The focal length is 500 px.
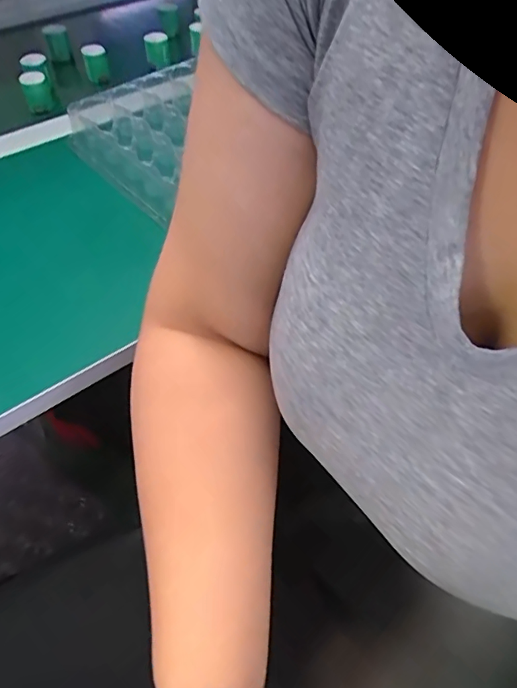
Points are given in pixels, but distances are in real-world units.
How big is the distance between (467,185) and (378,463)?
123mm

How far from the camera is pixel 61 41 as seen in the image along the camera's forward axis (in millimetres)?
668

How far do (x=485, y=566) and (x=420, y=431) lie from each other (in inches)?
2.24

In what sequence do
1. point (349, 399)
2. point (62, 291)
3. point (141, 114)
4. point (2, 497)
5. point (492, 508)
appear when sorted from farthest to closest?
point (2, 497) > point (62, 291) > point (141, 114) > point (349, 399) > point (492, 508)

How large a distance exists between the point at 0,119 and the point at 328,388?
603 mm

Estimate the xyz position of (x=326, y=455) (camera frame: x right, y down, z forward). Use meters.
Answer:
(0.034, 0.056, 0.254)

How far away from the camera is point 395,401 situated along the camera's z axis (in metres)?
0.212

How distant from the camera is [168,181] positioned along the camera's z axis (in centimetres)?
48.8

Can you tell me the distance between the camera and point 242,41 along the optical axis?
8.30 inches

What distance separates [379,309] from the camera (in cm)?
20.4

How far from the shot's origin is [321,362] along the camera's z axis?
0.228 meters

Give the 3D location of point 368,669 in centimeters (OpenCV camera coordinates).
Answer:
(9.3, 27.6, 42.5)

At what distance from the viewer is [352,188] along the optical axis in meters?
0.201

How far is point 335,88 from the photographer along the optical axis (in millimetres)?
195

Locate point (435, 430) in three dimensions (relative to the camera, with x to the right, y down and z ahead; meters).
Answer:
(0.072, 0.035, 0.204)

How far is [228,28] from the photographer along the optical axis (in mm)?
214

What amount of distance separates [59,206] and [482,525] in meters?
0.580

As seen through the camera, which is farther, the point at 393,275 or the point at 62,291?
the point at 62,291

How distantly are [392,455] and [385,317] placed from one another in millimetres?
62

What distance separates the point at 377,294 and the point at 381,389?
0.135 feet

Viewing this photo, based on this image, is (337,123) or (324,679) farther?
(324,679)

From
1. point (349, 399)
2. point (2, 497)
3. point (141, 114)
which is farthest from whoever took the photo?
point (2, 497)

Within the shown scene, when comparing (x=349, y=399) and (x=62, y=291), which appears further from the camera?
(x=62, y=291)
